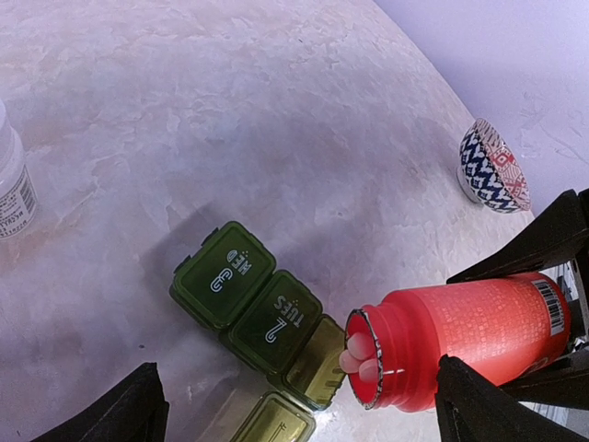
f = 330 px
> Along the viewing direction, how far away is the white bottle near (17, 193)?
3.5 in
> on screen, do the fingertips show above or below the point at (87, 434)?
Above
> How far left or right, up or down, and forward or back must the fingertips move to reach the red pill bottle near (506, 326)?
Right 3.2 in / up 0.2 in / forward 0.5 in
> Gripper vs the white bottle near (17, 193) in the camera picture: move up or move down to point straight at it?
Up
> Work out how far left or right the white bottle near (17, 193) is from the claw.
Left 4.1 in
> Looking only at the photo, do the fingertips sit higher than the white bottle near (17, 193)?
No
